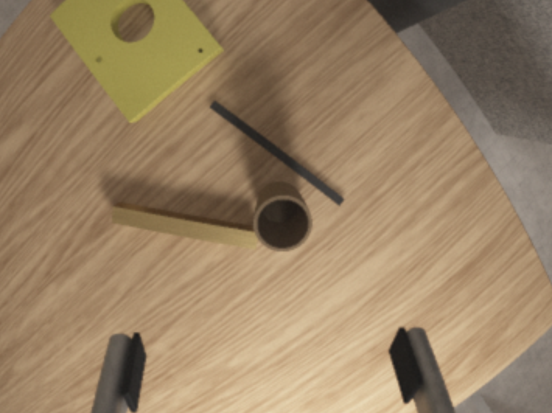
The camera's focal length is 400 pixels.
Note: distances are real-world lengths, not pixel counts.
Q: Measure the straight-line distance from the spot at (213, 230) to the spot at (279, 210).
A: 7 centimetres
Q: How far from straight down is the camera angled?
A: 15°
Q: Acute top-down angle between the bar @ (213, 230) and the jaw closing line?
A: 9°
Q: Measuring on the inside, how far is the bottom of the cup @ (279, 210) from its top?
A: 7 centimetres
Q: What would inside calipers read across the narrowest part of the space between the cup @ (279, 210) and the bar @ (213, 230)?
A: 1 centimetre
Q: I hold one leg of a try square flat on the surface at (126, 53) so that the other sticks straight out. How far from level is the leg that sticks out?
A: 90°
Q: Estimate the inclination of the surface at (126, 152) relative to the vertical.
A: 90°
